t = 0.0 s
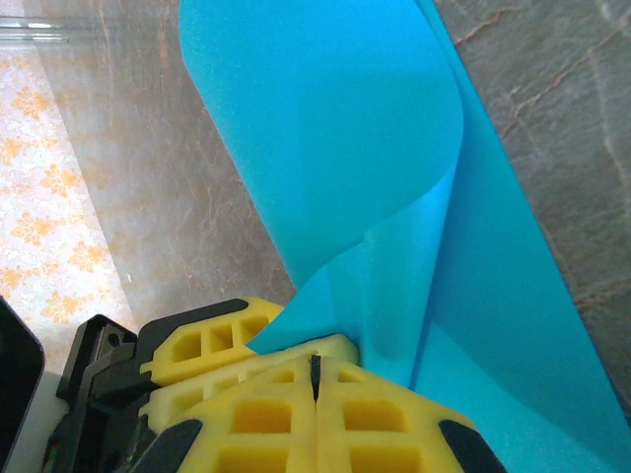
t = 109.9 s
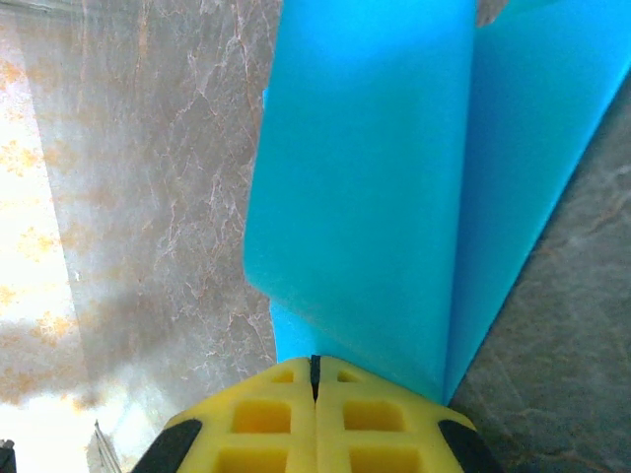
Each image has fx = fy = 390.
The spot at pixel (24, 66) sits 61.6 centimetres from the camera.
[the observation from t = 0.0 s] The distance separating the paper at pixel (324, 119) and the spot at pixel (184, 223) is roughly 16.7 centimetres.
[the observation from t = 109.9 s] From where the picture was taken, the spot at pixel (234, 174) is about 11.9 centimetres away.
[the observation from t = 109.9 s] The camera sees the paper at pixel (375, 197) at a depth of 7.1 centimetres.
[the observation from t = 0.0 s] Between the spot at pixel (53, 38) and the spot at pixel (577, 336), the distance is 58.8 centimetres.
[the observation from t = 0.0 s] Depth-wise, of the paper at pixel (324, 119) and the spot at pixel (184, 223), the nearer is the paper at pixel (324, 119).
